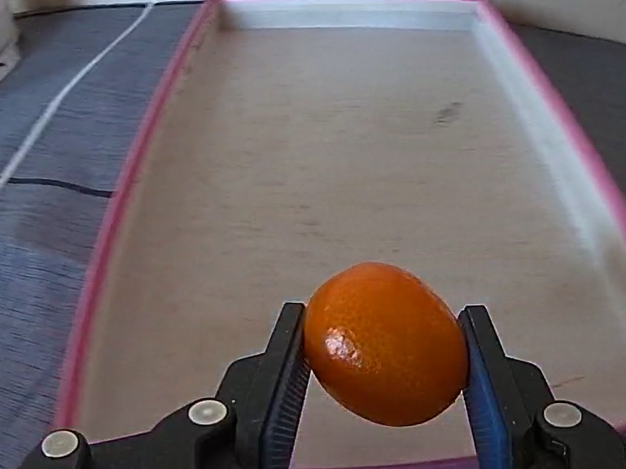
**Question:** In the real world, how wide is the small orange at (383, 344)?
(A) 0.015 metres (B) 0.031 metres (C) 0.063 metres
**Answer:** B

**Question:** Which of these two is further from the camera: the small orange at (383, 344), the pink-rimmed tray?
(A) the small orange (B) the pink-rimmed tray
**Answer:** B

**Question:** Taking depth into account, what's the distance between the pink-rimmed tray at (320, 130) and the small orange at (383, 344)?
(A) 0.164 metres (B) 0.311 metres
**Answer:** A

